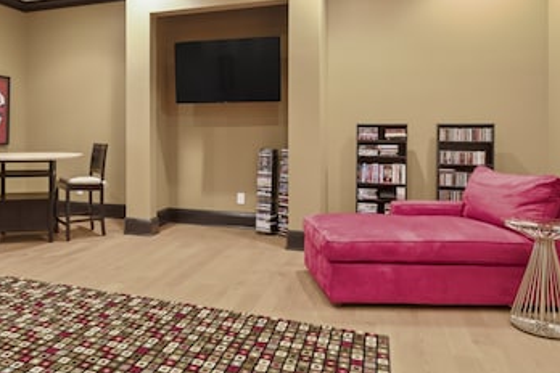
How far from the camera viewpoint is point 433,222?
11.8 feet

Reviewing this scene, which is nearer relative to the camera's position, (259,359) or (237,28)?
(259,359)

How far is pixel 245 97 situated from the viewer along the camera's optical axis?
5.24m

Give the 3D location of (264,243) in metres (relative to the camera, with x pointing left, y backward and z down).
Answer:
(0.19, -4.95, 0.58)

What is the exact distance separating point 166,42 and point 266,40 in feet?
4.53

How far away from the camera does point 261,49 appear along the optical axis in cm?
514

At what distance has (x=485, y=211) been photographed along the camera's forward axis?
367cm

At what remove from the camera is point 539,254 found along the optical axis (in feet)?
10.2

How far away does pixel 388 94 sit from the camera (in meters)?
5.15

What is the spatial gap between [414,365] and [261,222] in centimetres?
299

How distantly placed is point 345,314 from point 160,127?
3.24 meters

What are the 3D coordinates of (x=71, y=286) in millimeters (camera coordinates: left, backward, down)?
(1532, -3268, 736)

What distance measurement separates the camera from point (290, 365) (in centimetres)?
237

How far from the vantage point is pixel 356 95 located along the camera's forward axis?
17.1ft

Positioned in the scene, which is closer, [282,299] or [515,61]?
[282,299]

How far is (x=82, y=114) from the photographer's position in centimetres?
591

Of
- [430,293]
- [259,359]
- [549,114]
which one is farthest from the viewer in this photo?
[549,114]

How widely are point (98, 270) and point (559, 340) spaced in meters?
3.09

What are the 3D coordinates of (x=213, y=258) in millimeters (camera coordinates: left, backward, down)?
(641, -4311, 648)

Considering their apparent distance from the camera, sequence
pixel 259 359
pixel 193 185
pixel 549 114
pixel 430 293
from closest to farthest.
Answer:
pixel 259 359 → pixel 430 293 → pixel 549 114 → pixel 193 185

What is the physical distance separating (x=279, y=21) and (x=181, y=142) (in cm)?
190

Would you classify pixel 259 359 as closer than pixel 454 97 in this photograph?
Yes

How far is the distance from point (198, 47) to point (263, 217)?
2.15m
